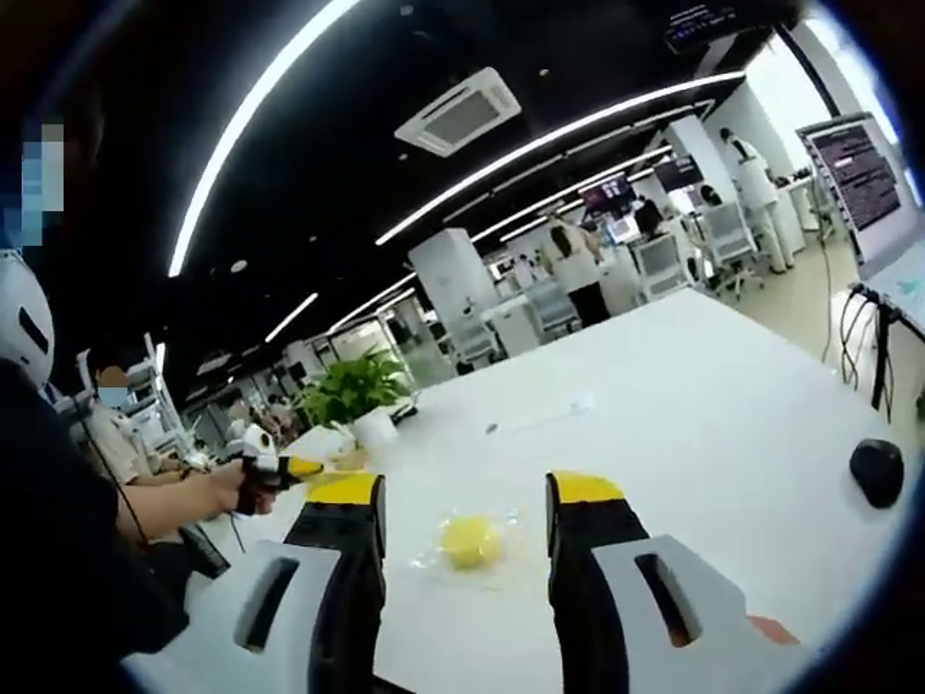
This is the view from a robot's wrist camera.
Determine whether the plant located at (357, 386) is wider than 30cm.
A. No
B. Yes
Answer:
A
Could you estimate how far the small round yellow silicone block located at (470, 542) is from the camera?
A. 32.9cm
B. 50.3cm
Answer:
A
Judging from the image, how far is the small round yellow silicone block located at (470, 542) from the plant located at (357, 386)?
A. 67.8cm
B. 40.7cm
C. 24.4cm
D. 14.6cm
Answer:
A
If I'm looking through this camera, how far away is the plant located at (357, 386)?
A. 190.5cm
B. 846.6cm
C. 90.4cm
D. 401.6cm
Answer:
C
